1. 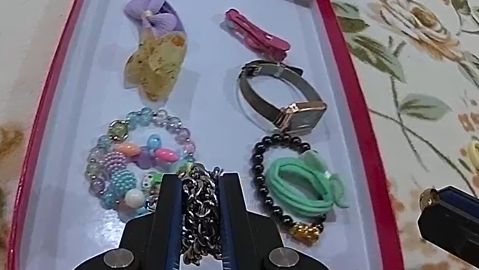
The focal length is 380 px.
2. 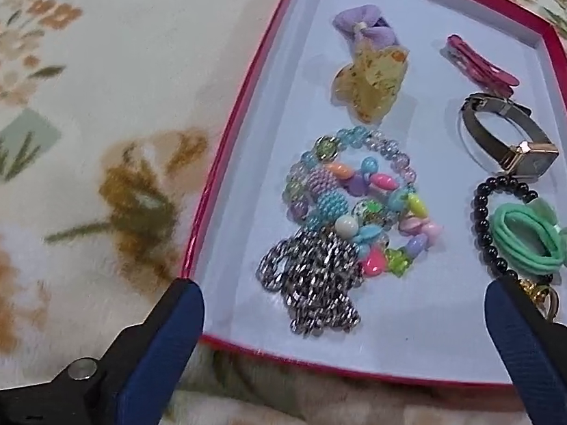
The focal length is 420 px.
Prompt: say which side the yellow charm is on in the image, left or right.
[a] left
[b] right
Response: [b]

